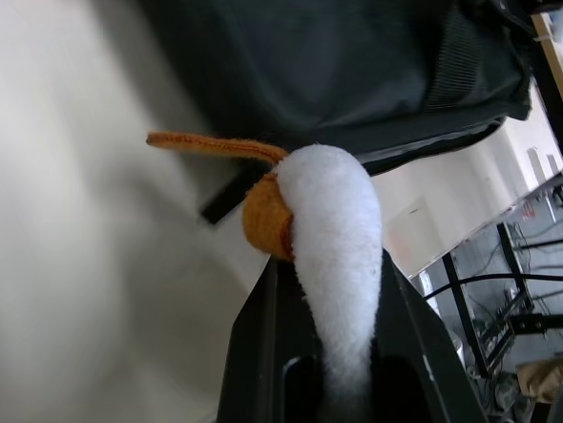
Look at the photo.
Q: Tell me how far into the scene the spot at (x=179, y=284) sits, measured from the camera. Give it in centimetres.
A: 10.6 cm, roughly.
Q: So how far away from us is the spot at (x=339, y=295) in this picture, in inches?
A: 2.3 in.
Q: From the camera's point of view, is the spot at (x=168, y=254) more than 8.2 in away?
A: no
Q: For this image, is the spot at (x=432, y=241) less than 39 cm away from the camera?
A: yes
